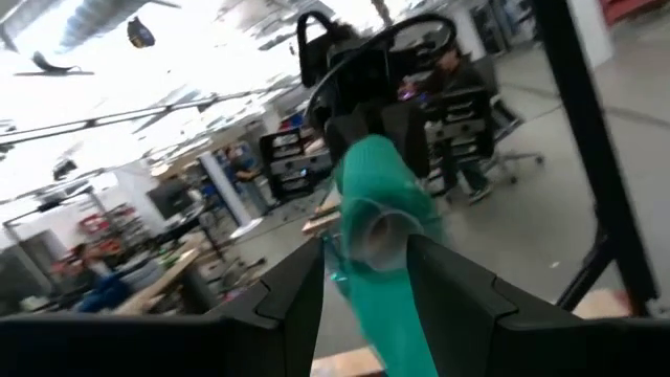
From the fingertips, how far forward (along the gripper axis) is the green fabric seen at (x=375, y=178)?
2.2 cm.
